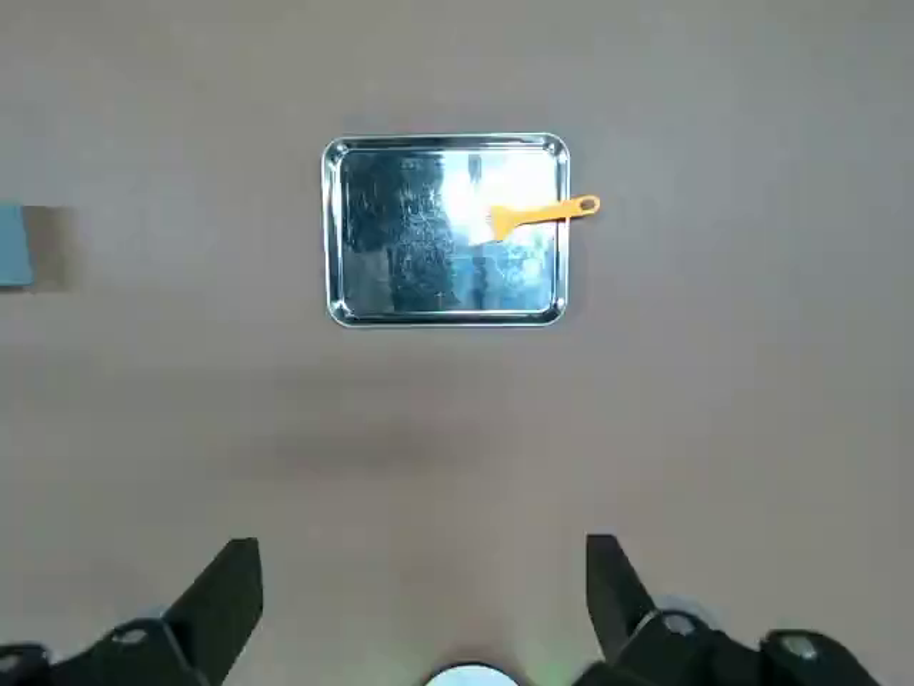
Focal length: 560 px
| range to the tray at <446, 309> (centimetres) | 62.8 |
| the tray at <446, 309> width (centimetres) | 26.8 |
